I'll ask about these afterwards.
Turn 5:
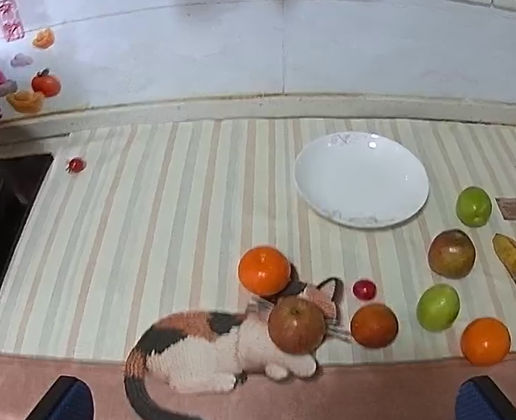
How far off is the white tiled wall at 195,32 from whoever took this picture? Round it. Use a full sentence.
The white tiled wall at 195,32 sits 0.69 m from the camera.
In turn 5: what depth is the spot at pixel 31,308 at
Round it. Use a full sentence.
Measured from the camera, the spot at pixel 31,308 is 0.56 m away.
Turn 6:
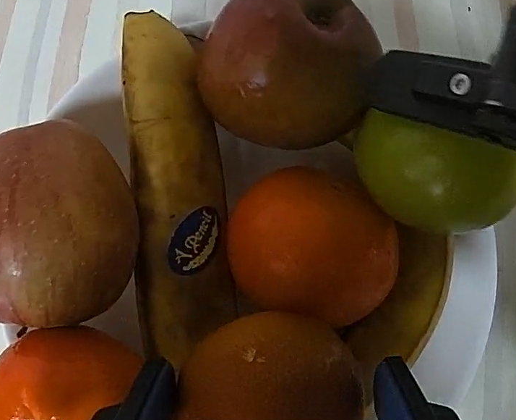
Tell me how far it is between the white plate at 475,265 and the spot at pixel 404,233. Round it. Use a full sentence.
Taking depth into account, the white plate at 475,265 and the spot at pixel 404,233 are 0.04 m apart.
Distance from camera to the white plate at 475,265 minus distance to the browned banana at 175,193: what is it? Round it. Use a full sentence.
The extra depth of the white plate at 475,265 over the browned banana at 175,193 is 0.03 m.
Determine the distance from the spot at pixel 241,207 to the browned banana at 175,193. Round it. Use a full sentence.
The distance of the spot at pixel 241,207 from the browned banana at 175,193 is about 0.02 m.
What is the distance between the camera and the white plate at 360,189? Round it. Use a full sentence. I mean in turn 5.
In camera coordinates, the white plate at 360,189 has a depth of 0.67 m.
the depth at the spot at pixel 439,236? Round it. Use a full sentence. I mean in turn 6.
The z-distance from the camera to the spot at pixel 439,236 is 0.16 m.
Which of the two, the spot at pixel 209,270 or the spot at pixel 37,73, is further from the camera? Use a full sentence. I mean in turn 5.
Ranking the spot at pixel 209,270 and the spot at pixel 37,73 by depth, the farther comes out as the spot at pixel 37,73.
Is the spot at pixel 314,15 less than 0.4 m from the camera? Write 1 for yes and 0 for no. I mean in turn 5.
0
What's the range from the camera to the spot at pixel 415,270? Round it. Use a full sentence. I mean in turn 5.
Relative to the camera, the spot at pixel 415,270 sits at a depth of 0.57 m.
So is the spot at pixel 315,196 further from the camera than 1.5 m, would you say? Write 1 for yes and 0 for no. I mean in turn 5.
0
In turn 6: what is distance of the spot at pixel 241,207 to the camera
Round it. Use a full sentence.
The z-distance from the camera to the spot at pixel 241,207 is 0.15 m.
